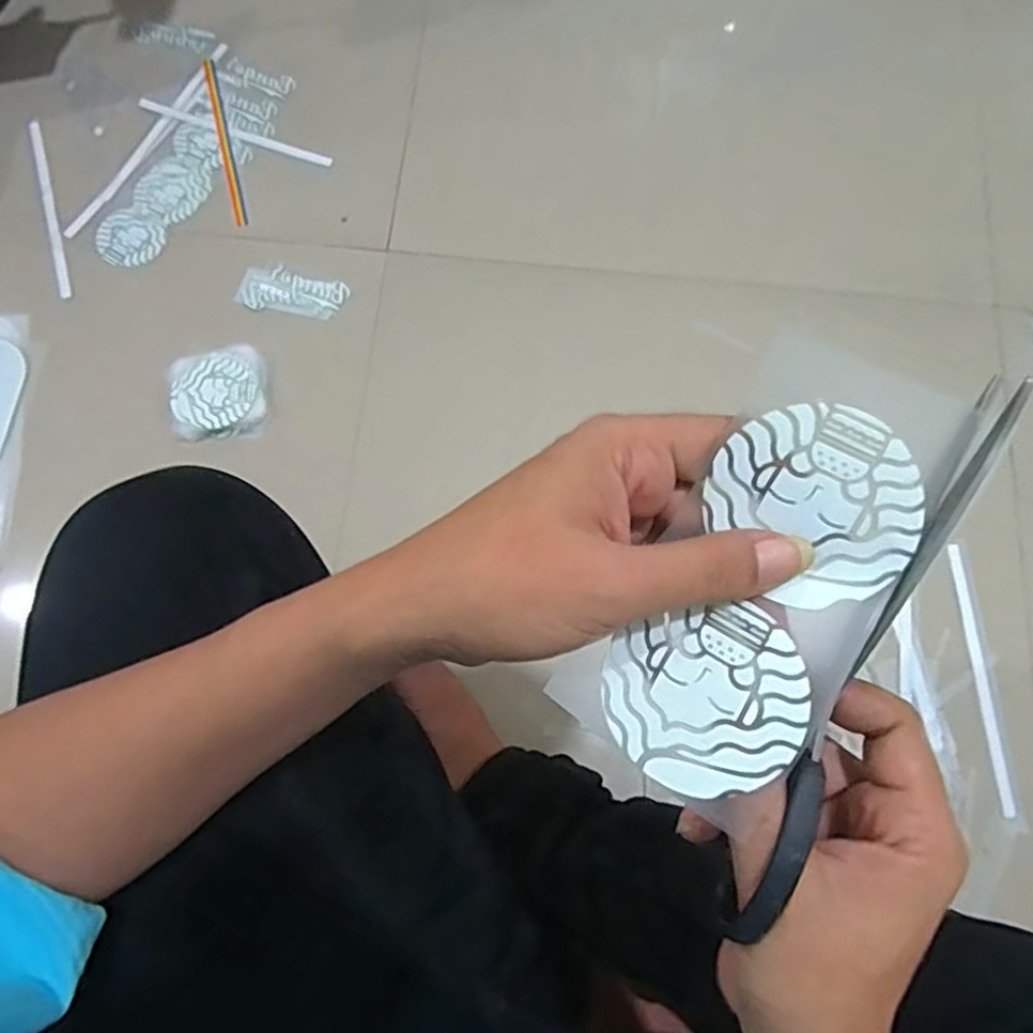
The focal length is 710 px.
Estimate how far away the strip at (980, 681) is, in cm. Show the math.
Endpoints: (954, 543), (1012, 820)
True size ≈ 24.2 cm
Apparent size = sqrt((1012 - 954)^2 + (820 - 543)^2) = 283 px
Distance from the camera = focal length * true size / apparent size = 710 * 24.2 / 283 = 60.7 cm
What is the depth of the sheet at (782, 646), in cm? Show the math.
Endpoints: (920, 384), (655, 783)
True size ≈ 16.2 cm
Apparent size = sqrt((920 - 655)^2 + (783 - 384)^2) = 479 px
Distance from the camera = focal length * true size / apparent size = 710 * 16.2 / 479 = 24.0 cm
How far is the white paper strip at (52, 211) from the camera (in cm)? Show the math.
Endpoints: (33, 121), (66, 300)
True size ≈ 18.5 cm
Apparent size = sqrt((66 - 33)^2 + (300 - 121)^2) = 182 px
Distance from the camera = focal length * true size / apparent size = 710 * 18.5 / 182 = 72.2 cm
